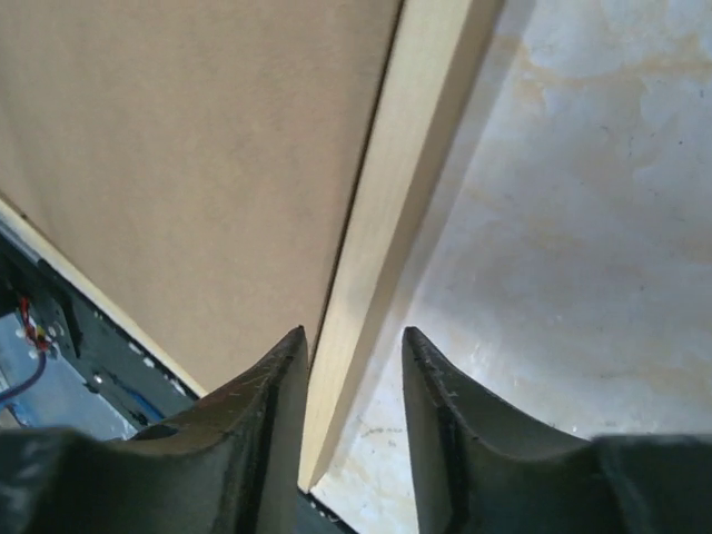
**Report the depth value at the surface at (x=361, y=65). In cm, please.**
In camera coordinates, the surface at (x=361, y=65) has a depth of 13.3 centimeters.

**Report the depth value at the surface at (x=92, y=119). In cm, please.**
In camera coordinates, the surface at (x=92, y=119) has a depth of 22.9 centimeters.

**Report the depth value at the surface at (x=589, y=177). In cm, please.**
In camera coordinates, the surface at (x=589, y=177) has a depth of 11.2 centimeters.

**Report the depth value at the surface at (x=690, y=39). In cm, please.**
In camera coordinates, the surface at (x=690, y=39) has a depth of 9.0 centimeters.

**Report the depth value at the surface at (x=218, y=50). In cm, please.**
In camera coordinates, the surface at (x=218, y=50) has a depth of 16.2 centimeters.

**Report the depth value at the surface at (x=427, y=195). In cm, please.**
In camera coordinates, the surface at (x=427, y=195) has a depth of 14.2 centimeters.

